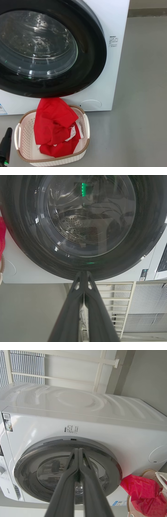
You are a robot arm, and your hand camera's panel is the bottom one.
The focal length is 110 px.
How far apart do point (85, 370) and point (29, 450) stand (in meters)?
0.981

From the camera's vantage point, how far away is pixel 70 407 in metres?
0.450

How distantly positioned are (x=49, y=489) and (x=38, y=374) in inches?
39.94

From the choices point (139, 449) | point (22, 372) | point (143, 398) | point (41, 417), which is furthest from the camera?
point (22, 372)

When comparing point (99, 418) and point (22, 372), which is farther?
point (22, 372)

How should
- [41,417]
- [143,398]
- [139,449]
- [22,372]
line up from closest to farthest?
[41,417]
[139,449]
[143,398]
[22,372]

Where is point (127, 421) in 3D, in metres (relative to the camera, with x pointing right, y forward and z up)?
(0.159, 0.429, 0.043)

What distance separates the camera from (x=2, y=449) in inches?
17.21

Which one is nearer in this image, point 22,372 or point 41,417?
point 41,417

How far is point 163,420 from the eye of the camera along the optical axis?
1.610ft

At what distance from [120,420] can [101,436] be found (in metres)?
0.096

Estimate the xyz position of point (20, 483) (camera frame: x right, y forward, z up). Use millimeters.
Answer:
(-269, 467, -214)

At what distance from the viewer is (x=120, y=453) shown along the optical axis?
464 mm

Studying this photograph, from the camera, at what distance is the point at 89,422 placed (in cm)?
38.3

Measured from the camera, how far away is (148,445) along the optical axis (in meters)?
0.452

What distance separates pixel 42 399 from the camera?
1.548 ft

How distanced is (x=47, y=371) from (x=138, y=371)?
2.556 feet

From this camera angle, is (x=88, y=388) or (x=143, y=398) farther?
(x=88, y=388)

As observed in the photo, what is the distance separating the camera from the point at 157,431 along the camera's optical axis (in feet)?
1.370

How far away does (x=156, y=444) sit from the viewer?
1.475 feet

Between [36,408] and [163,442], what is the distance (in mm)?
490

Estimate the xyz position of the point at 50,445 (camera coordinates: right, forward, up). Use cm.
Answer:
(-11.0, 37.3, -3.9)

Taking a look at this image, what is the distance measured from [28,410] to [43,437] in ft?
0.358
